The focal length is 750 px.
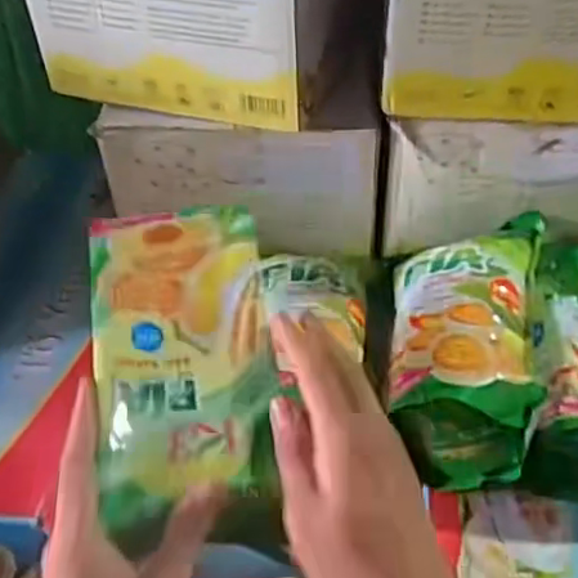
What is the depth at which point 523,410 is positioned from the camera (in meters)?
0.530

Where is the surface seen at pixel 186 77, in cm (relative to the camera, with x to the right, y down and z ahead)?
(-8.6, -17.7, 61.5)

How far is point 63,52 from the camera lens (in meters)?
0.631

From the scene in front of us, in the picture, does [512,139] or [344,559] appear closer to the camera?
[344,559]

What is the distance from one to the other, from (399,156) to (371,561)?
1.206 feet

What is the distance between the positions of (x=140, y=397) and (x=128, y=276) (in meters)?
0.082

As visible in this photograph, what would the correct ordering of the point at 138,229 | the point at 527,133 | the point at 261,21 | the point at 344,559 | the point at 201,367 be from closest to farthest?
the point at 344,559 < the point at 201,367 < the point at 138,229 < the point at 261,21 < the point at 527,133

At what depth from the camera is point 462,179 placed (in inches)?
25.52

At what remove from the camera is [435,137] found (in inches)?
24.57

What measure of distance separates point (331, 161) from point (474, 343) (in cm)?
29.3

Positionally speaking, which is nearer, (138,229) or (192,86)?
(138,229)

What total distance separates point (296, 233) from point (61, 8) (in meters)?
0.327

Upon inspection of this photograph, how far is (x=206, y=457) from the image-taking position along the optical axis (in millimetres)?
412

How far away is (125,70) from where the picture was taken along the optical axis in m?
0.619

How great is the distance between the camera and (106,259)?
0.483 metres

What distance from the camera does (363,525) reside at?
379mm

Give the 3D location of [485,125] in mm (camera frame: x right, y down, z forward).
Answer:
(164, -137, 614)

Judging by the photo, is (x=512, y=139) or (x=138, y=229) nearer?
(x=138, y=229)

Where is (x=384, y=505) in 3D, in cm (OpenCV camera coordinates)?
(4.8, 10.8, 38.4)

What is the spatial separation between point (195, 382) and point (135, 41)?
30.9 centimetres

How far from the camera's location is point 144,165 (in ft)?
2.184

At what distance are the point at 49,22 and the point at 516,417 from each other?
19.15 inches

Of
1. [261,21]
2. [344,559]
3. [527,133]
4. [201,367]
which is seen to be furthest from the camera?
[527,133]
